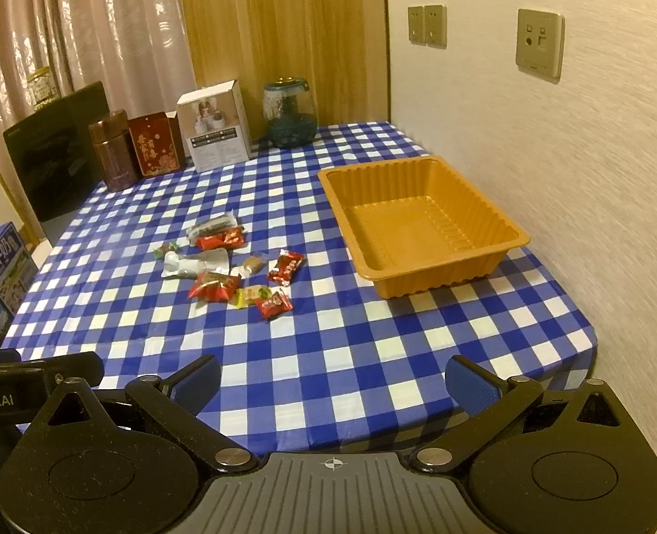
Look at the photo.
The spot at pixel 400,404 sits 293 mm from the camera.
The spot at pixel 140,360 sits 356 mm from the camera.
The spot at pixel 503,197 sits 486 mm from the camera.
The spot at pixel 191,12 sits 617 mm from the camera.
